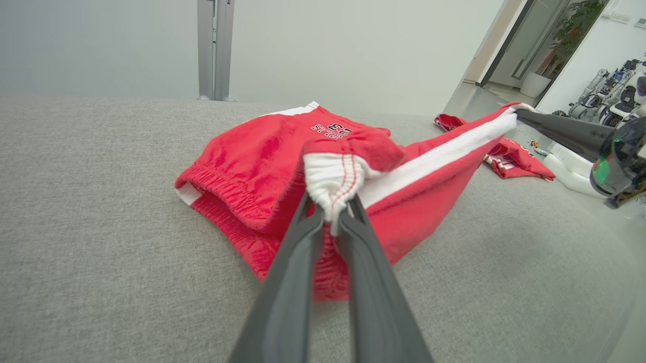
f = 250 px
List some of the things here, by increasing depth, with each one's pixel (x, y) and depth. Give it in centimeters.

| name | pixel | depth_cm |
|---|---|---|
| red folded garment | [508, 159] | 45.0 |
| green potted plant | [572, 29] | 372.0 |
| white plant pot | [534, 84] | 436.0 |

